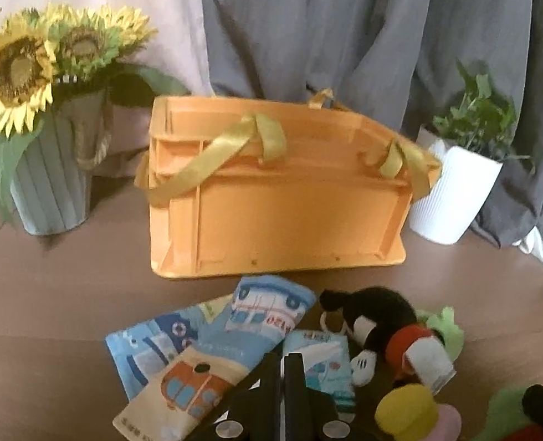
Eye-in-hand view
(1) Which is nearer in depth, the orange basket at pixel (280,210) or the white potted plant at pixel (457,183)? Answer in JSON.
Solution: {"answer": "orange basket"}
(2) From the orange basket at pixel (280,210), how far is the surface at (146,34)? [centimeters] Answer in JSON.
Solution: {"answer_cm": 27.3}
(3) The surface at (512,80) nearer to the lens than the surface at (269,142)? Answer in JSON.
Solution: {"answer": false}
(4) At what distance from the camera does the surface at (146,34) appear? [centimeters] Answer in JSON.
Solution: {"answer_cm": 34.7}
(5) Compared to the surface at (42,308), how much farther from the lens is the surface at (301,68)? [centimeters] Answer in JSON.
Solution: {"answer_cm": 22.5}
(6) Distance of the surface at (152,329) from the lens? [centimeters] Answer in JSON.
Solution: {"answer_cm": 24.9}
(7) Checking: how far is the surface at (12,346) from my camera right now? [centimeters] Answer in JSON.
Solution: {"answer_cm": 20.9}
